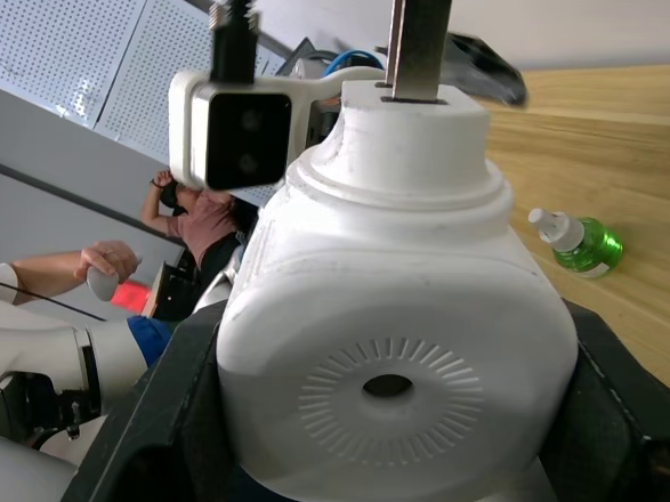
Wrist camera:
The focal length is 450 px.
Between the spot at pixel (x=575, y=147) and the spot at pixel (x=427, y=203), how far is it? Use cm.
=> approx 43.3 centimeters
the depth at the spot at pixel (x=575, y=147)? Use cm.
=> It's 42.6 centimeters away.
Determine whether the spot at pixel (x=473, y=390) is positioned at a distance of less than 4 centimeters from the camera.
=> no
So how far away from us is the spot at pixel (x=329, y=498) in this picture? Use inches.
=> Roughly 3.3 inches.
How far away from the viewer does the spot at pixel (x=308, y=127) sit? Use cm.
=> Around 20.2 centimeters.
